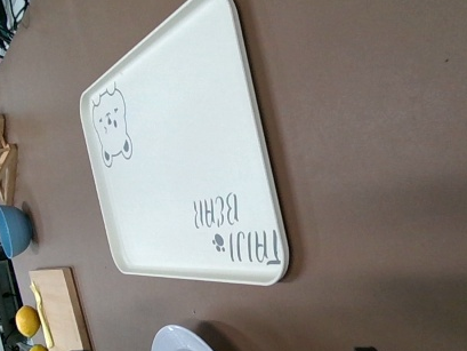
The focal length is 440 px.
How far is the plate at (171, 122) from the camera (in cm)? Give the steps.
True span ≈ 26.7 cm
Opposite edges: (151, 32), (205, 279)
Span in the image = √((205 - 151)² + (279 - 32)²) = 253 px
Depth = focal length × true span / span in the image = 440 × 26.7 / 253 = 46.4 cm
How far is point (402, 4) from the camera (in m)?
0.260
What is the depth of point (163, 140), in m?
0.499
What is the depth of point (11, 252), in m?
1.050
